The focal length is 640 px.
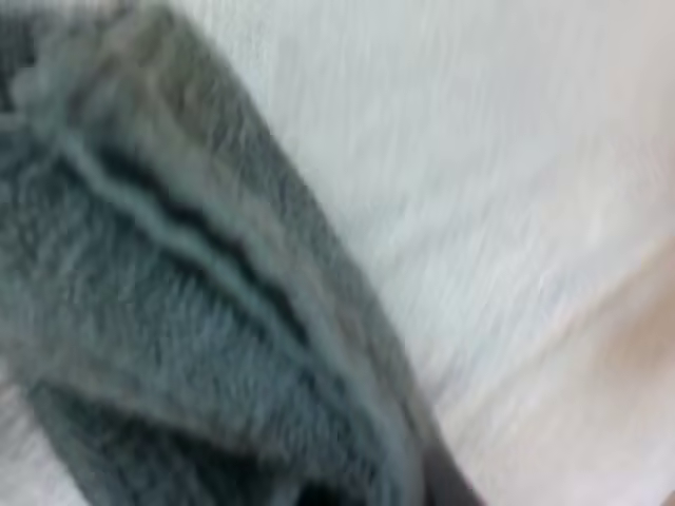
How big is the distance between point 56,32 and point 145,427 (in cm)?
7.5

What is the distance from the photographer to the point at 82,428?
0.400 ft

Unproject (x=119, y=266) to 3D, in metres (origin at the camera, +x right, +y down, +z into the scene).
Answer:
(-0.043, 0.000, 0.120)

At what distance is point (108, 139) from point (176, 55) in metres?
0.022

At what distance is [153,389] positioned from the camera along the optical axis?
0.124 metres

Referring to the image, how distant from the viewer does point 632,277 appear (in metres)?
0.323

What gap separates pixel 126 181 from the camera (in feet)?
0.395

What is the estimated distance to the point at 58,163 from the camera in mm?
118

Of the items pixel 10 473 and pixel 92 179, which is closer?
pixel 92 179

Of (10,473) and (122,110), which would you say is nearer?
(122,110)

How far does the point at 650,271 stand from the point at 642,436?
0.085 m

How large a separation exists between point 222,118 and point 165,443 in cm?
6.5

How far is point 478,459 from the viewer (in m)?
0.265

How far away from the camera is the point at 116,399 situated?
0.401 feet

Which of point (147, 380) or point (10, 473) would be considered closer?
point (147, 380)

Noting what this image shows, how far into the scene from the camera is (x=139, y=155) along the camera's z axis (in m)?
0.121

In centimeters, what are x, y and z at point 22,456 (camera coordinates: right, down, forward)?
(-8.8, 5.2, 17.3)

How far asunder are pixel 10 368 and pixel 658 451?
328 mm

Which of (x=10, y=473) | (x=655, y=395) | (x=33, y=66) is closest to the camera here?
(x=33, y=66)

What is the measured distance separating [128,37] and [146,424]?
0.241 ft

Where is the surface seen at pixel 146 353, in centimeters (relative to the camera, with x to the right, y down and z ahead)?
(-3.9, 1.7, 12.2)

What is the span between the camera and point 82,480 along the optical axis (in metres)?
0.123

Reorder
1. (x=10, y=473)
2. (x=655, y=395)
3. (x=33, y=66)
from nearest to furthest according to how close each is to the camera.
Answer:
1. (x=33, y=66)
2. (x=10, y=473)
3. (x=655, y=395)
